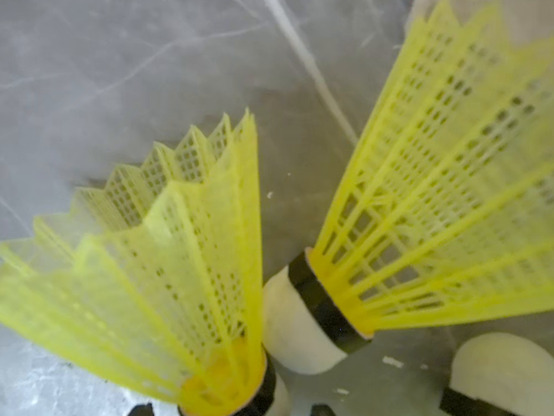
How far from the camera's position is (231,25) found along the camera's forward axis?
0.106 metres

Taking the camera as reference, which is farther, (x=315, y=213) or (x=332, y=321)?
(x=315, y=213)

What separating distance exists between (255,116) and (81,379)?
0.298 feet

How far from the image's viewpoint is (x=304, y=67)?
11.0 centimetres

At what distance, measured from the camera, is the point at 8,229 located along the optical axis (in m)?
0.101

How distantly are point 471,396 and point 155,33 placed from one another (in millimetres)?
122

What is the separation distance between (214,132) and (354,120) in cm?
4.0

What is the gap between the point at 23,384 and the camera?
10.5 centimetres

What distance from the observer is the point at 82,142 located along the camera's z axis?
102mm

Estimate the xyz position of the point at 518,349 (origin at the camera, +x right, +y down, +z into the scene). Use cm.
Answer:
(6.0, 3.3, 10.4)

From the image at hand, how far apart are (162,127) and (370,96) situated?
60 mm

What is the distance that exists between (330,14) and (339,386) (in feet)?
0.333

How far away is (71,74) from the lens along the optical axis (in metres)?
0.101

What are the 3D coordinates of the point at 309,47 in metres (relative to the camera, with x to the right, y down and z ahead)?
(0.008, -0.042, 0.109)

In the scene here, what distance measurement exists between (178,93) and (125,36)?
21 mm

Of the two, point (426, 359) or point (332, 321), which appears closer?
point (332, 321)

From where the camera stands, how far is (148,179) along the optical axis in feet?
0.345

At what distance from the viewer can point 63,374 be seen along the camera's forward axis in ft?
0.348

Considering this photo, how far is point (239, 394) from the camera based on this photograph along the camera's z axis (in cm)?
8.6

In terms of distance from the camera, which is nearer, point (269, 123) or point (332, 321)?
point (332, 321)

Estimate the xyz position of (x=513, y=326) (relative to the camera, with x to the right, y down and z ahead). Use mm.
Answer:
(68, 33, 122)
